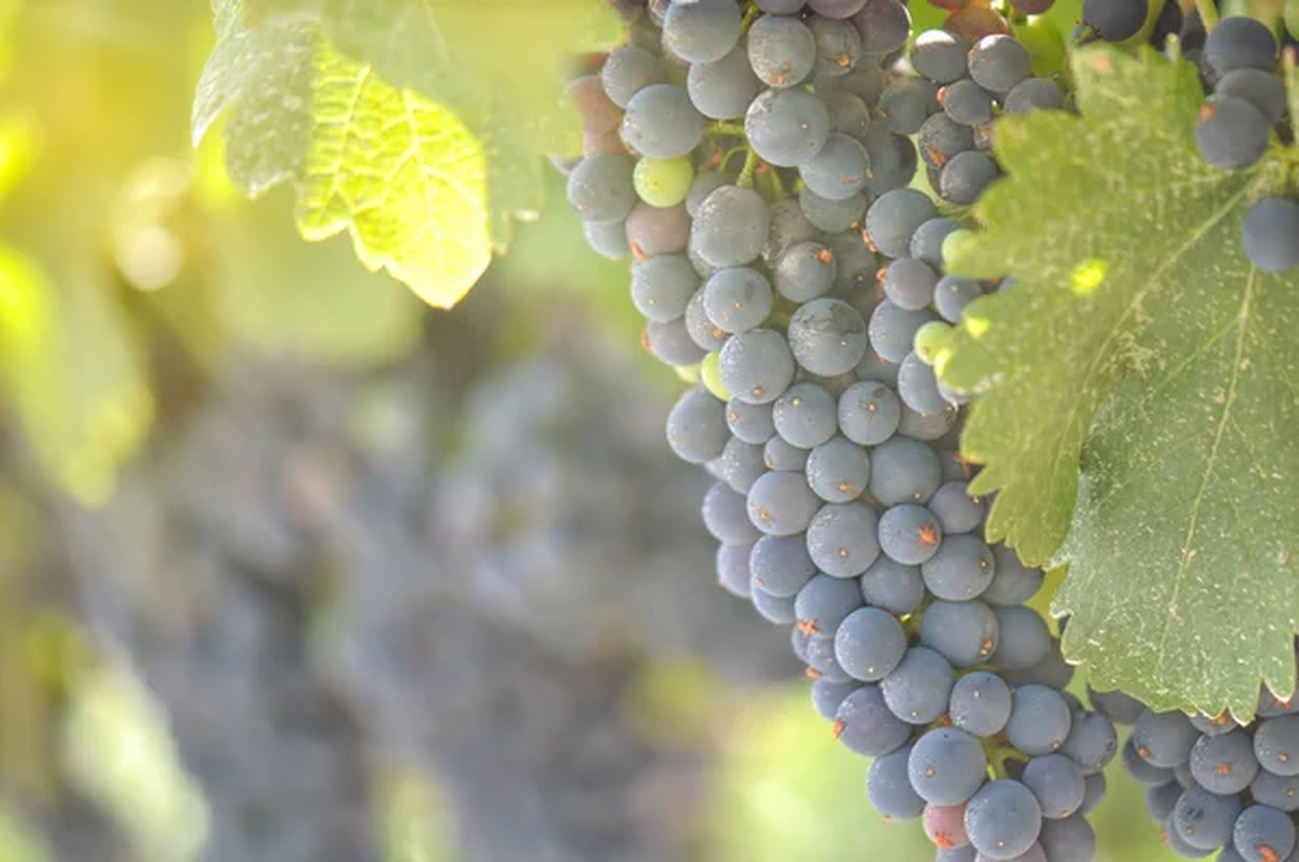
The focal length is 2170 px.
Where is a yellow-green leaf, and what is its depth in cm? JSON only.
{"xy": [395, 180], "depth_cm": 38.5}
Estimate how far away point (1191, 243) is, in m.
0.327
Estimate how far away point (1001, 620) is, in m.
0.353
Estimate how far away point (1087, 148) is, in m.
0.321
